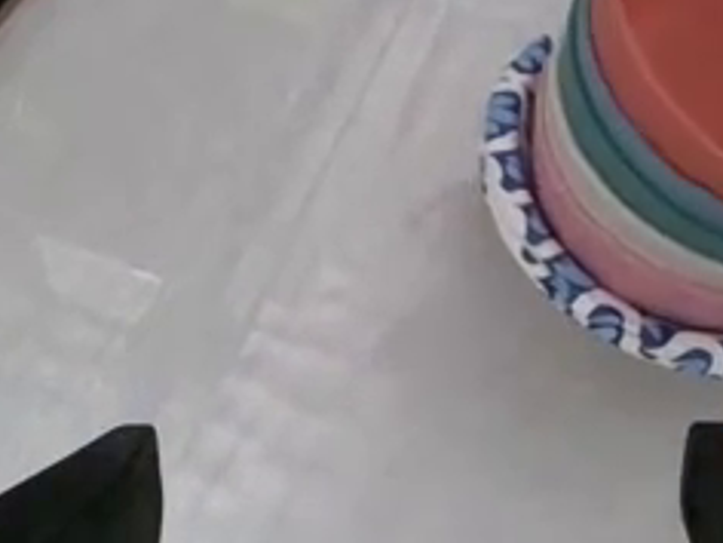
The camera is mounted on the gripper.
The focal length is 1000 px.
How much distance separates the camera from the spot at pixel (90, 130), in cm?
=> 47.5 centimetres
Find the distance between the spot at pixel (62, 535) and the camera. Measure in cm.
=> 7.6 centimetres
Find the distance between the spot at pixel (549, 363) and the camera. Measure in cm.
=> 43.9 centimetres
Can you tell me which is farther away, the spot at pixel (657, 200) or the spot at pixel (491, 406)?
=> The spot at pixel (491, 406)
